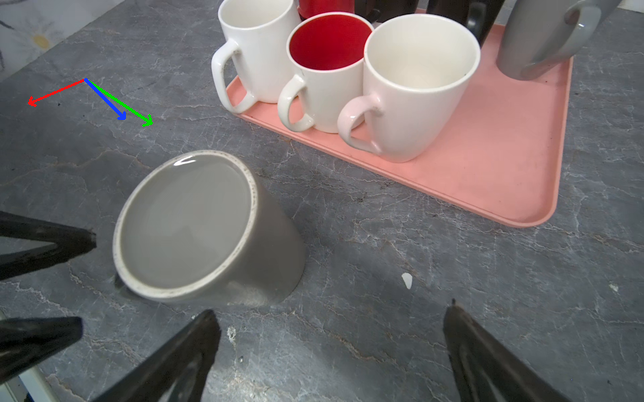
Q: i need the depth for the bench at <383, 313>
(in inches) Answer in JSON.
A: {"result_in": 7.5}
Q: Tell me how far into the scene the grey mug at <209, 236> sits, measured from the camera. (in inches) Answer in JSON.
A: {"result_in": 4.7}
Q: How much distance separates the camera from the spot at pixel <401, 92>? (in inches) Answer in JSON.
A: {"result_in": 6.0}
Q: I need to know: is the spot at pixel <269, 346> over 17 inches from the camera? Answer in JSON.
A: {"result": false}
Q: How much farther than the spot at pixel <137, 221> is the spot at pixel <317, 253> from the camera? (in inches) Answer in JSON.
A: {"result_in": 3.8}
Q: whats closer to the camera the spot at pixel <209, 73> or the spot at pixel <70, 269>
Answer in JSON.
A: {"result": "spot at pixel <70, 269>"}
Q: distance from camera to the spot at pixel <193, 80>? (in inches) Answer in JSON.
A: {"result_in": 13.2}
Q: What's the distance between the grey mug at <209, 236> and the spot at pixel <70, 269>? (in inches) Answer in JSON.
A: {"result_in": 9.2}
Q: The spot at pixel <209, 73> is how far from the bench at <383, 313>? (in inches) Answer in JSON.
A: {"result_in": 14.8}
